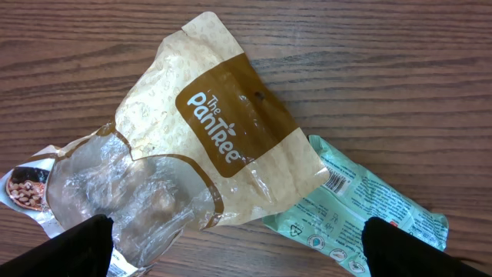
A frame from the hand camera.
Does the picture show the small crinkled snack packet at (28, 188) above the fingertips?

Yes.

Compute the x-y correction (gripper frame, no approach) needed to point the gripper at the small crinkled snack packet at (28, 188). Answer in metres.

Shift 0.172 metres left and 0.048 metres down.

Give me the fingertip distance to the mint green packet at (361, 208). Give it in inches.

It measures 4.8 inches.

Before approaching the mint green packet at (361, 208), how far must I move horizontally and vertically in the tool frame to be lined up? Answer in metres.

Shift 0.085 metres right and 0.050 metres down.

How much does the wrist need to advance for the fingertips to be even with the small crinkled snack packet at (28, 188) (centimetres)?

Estimated 8.8 centimetres.

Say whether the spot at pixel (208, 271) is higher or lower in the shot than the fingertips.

The spot at pixel (208, 271) is lower in the shot.

